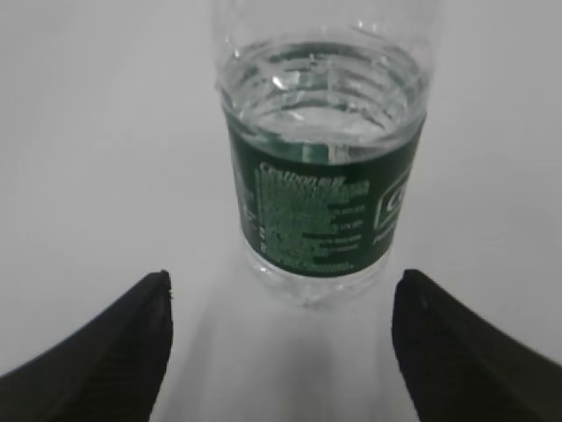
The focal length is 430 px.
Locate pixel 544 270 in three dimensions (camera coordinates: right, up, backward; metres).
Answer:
(0.107, -0.031, -0.178)

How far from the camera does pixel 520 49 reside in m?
0.293

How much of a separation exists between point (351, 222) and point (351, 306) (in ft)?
0.181

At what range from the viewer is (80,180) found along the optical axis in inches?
8.70

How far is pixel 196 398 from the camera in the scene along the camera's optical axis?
0.148 meters

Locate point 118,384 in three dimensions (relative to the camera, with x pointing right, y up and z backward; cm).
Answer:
(-3.1, -3.6, -8.2)

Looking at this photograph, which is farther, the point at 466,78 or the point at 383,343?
the point at 466,78

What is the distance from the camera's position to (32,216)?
20.6 centimetres

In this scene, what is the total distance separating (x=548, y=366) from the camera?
0.073m

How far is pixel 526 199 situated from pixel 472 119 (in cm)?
6.1

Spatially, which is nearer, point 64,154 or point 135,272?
point 135,272

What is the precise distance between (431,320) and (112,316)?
0.068 metres

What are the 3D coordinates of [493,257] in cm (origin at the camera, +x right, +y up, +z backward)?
(8.9, -2.7, -18.3)

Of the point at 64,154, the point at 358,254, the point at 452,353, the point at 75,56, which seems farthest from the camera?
the point at 75,56

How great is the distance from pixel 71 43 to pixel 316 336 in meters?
0.278

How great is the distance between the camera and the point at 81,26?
13.06 inches

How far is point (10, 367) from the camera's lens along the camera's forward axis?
0.158 metres

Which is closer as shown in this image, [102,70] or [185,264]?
[185,264]

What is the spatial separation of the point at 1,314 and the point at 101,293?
3.8 cm

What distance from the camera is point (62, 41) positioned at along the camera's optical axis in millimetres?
317

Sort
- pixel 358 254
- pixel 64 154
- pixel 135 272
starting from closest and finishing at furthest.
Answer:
1. pixel 358 254
2. pixel 135 272
3. pixel 64 154

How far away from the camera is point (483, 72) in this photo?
0.905 ft

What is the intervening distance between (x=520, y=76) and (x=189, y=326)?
0.808 feet
